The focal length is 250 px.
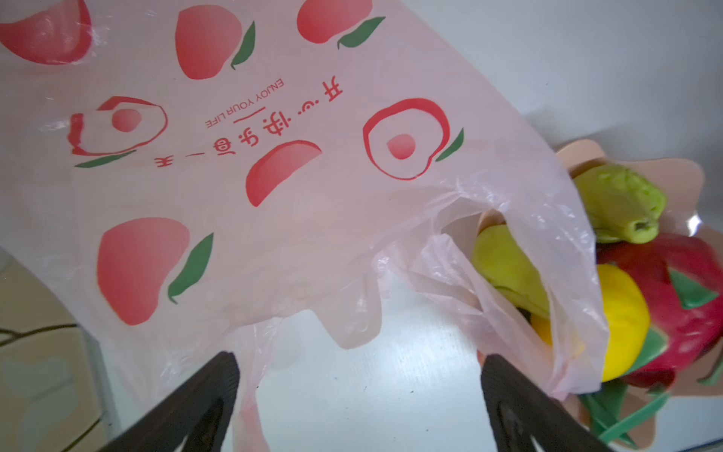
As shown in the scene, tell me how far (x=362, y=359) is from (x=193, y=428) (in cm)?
24.2

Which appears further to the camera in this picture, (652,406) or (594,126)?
(594,126)

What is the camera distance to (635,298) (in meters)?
0.18

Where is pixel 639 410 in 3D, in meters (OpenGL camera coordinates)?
(0.232, -0.144, -0.208)

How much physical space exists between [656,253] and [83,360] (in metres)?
0.65

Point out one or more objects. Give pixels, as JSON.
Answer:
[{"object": "bag", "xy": [234, 187]}]

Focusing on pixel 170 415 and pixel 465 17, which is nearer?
pixel 170 415

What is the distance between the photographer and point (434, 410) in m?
0.29

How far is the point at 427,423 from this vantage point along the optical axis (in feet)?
0.95

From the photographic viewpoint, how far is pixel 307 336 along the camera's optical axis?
298mm

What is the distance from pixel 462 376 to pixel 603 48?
386 mm

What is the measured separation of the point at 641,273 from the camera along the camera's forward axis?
0.20 metres

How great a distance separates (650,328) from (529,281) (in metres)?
0.10

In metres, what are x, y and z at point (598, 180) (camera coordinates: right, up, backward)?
(0.208, 0.037, -0.220)

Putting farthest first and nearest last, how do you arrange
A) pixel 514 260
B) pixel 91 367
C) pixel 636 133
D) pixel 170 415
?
pixel 91 367, pixel 636 133, pixel 514 260, pixel 170 415

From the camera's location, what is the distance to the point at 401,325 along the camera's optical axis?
293 millimetres

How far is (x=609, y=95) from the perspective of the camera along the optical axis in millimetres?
285

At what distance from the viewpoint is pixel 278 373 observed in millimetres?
299
